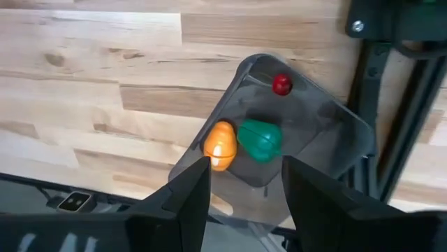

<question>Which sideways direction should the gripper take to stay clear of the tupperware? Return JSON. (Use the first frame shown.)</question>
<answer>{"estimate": "left"}</answer>
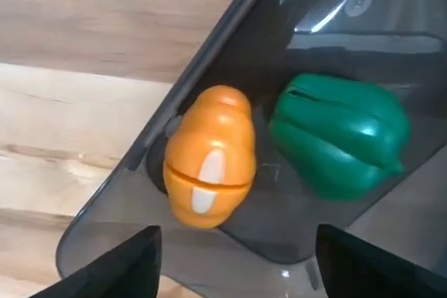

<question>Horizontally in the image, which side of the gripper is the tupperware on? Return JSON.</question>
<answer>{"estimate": "left"}</answer>
